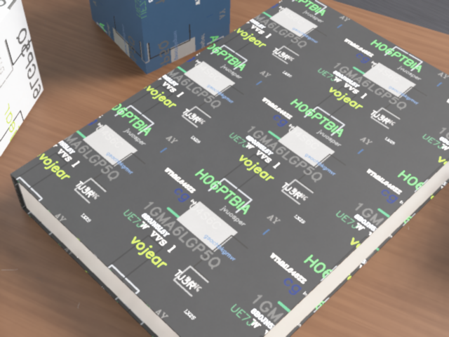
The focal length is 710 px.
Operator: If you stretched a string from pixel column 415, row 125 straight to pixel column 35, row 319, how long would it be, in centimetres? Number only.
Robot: 23
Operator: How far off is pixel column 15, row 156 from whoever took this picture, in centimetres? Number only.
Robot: 43
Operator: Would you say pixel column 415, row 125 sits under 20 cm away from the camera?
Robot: No
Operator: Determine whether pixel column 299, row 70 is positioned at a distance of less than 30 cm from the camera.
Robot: No
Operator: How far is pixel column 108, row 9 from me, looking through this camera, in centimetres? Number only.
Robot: 48
